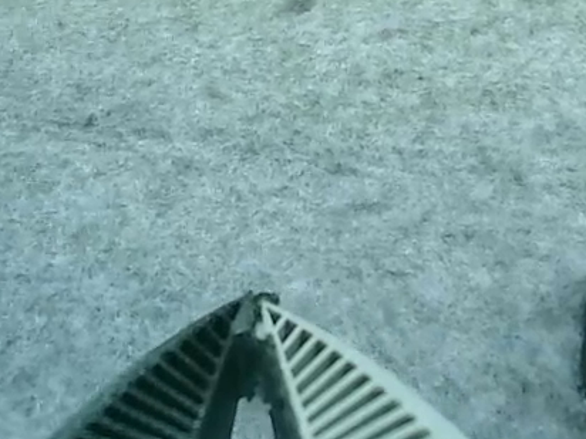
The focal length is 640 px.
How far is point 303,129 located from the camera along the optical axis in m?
0.225

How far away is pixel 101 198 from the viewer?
220mm

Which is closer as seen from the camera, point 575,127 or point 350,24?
point 575,127

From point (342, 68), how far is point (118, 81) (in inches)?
3.35

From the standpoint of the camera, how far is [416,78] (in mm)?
231

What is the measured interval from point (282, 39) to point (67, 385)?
14.6cm

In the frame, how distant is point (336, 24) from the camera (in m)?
0.247

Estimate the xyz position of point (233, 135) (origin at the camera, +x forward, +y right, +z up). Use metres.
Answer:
(0.227, -0.021, 0.030)

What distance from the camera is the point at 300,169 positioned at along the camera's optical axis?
217 mm

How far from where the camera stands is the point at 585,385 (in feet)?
0.548

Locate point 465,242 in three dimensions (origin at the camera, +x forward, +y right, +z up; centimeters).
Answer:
(19.9, 5.4, -0.7)

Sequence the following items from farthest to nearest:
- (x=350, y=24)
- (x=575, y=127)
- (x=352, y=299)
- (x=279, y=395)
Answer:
(x=350, y=24) → (x=575, y=127) → (x=352, y=299) → (x=279, y=395)

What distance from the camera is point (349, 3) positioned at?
252mm

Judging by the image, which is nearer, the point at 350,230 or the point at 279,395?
the point at 279,395

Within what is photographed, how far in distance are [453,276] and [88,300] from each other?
0.370 ft

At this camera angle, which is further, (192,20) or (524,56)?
(192,20)

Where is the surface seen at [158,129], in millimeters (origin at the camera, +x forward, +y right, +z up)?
(231, -49, 32)

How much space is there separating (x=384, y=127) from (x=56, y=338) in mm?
127

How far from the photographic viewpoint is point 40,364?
19.3 cm

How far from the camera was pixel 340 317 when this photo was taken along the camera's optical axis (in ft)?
0.628

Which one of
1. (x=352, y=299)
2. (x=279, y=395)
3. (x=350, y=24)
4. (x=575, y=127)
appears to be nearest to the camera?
(x=279, y=395)

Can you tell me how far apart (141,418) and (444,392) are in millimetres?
108

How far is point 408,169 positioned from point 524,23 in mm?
78
